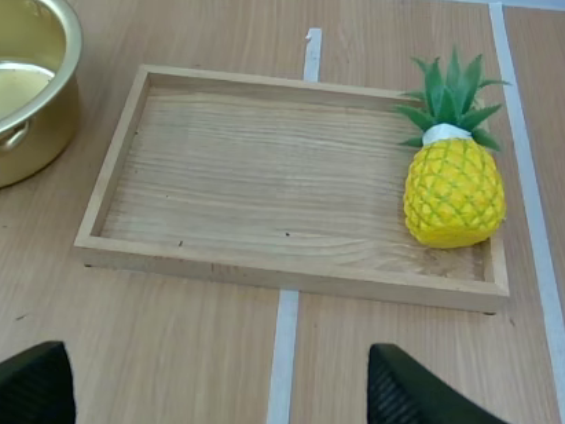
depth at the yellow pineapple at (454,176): 30.4 centimetres.
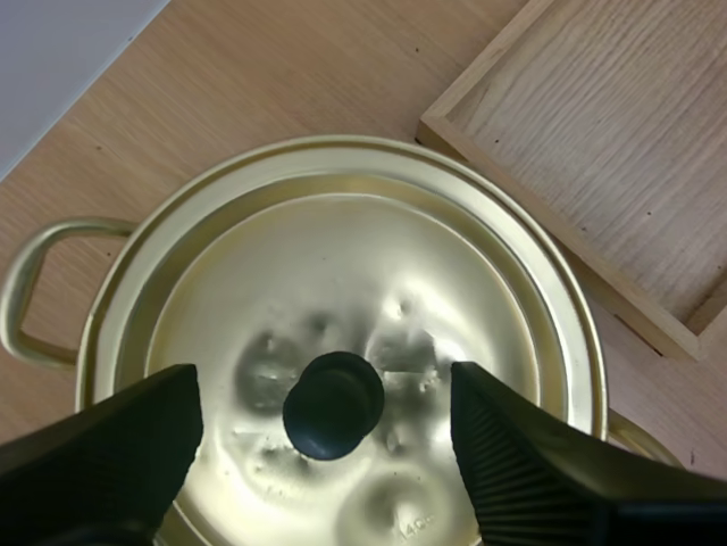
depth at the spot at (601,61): 21.1 centimetres.
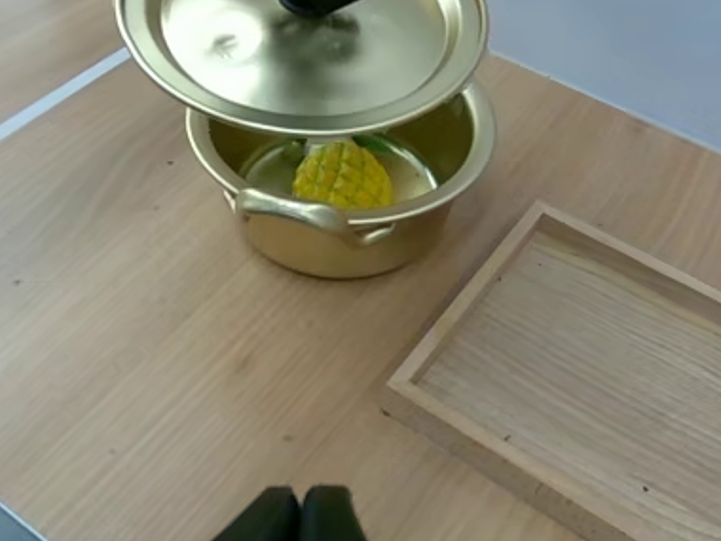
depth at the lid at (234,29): 33.7 centimetres.
